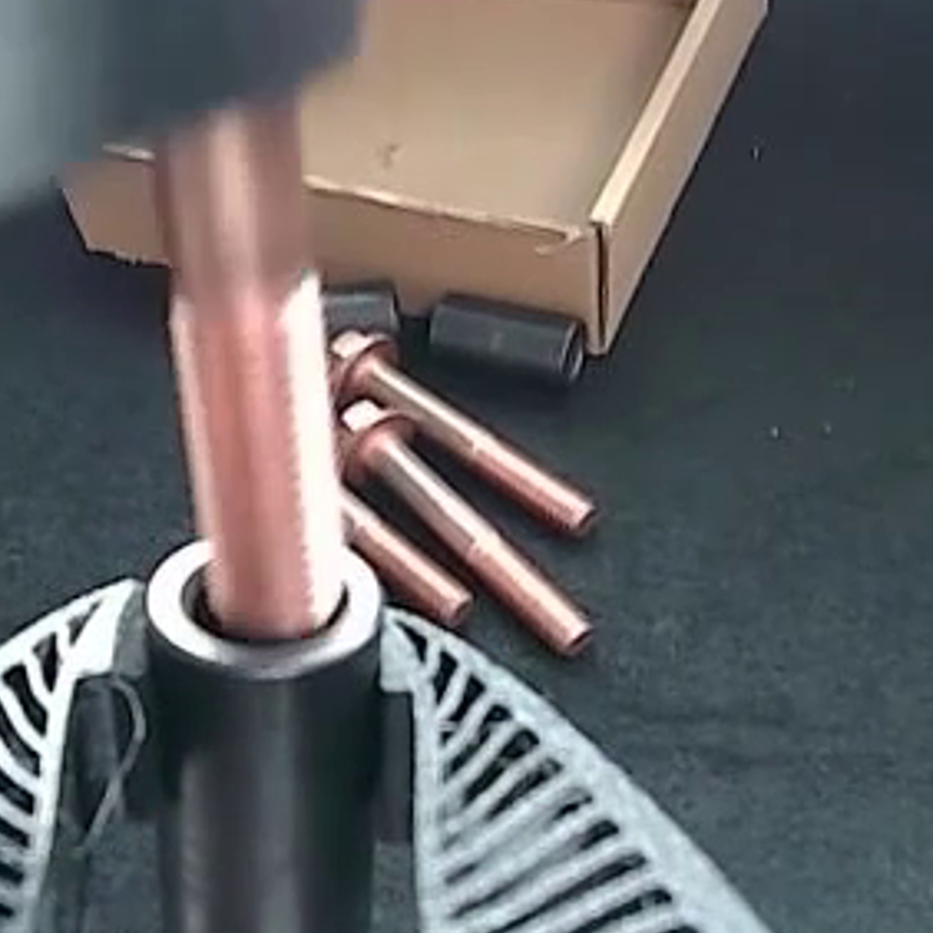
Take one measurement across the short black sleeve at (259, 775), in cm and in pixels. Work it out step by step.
Physical size: about 1.9 cm
Edges: (153, 775), (382, 775)
Size in pixels = 382 - 153 = 229 px
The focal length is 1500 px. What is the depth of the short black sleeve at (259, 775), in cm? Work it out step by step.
Distance = focal length * physical size / size in pixels = 1500 * 1.9 / 229 = 12.4 cm
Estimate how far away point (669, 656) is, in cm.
32.1
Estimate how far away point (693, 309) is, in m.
0.399
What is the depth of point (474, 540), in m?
0.332
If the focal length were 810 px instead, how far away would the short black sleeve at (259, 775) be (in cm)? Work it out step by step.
Distance = focal length * physical size / size in pixels = 810 * 1.9 / 229 = 6.7 cm
